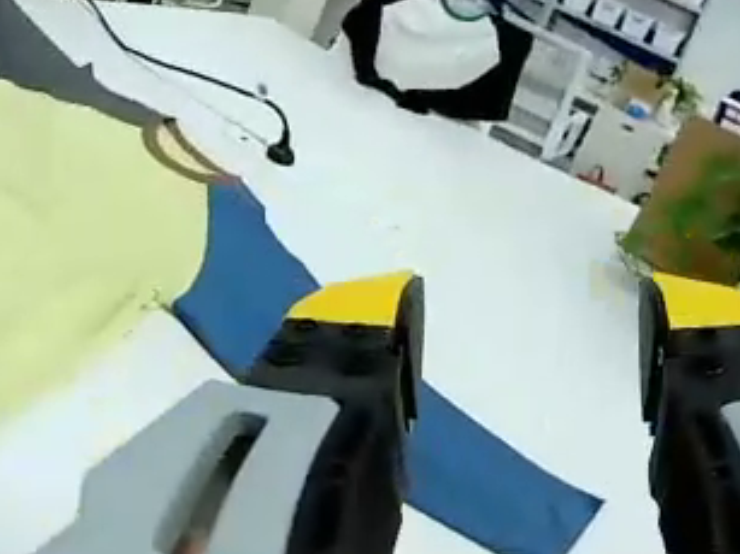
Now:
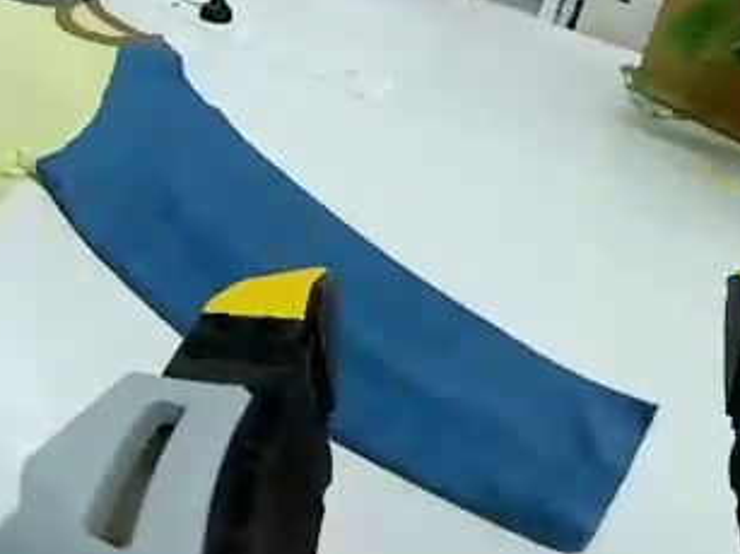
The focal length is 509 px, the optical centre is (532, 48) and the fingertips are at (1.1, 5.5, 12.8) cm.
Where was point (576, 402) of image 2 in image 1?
[549, 490]
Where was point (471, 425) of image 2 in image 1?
[482, 495]
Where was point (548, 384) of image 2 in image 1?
[529, 475]
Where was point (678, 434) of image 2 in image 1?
[615, 518]
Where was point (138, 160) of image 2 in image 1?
[249, 303]
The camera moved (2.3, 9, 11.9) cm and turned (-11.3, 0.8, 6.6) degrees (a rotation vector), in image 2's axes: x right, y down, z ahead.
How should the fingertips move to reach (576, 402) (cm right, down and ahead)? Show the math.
Match in image 1: (549, 490)
Lens distortion: too large to triangulate
Estimated depth ≈ 18.0 cm
Right of the camera ≈ 1.9 cm
Down from the camera ≈ 15.3 cm
Offset = (right, down, depth) - fingertips = (1.9, 15.3, 18.0) - (1.1, 5.5, 12.8) = (0.8, 9.8, 5.2) cm
Between the fingers? no
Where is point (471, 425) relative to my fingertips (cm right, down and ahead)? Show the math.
Match in image 1: (482, 495)
Lens distortion: too large to triangulate
Estimated depth ≈ 15.5 cm
Right of the camera ≈ -2.4 cm
Down from the camera ≈ 14.5 cm
Offset = (right, down, depth) - fingertips = (-2.4, 14.5, 15.5) - (1.1, 5.5, 12.8) = (-3.5, 9.0, 2.7) cm
Between the fingers? no
